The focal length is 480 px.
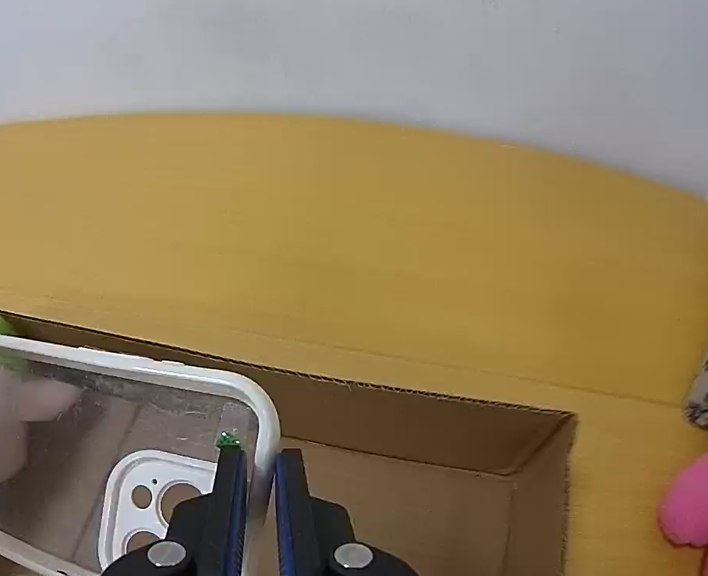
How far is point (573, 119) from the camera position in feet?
1.977

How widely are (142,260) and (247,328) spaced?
0.140 meters

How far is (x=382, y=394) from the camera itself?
0.262m

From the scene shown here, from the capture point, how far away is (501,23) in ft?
1.731

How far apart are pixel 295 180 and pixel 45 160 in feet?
1.256

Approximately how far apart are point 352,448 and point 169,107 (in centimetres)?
60.6

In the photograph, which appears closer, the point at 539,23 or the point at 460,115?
the point at 539,23

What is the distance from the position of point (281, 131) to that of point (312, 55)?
0.117 m

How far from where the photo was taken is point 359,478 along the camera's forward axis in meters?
0.280

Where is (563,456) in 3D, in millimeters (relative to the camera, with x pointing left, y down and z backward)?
(-119, 87, -235)

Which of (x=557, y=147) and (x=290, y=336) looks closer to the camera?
(x=290, y=336)

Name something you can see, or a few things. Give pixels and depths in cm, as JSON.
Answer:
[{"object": "box", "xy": [491, 479], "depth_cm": 28.4}]

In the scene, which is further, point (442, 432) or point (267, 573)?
point (442, 432)

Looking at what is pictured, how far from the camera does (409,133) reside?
61.8 centimetres

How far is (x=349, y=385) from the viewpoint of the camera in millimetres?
260

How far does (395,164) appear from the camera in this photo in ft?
1.825

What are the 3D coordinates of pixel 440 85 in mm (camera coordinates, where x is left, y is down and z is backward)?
(-127, -273, -606)

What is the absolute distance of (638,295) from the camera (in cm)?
42.7
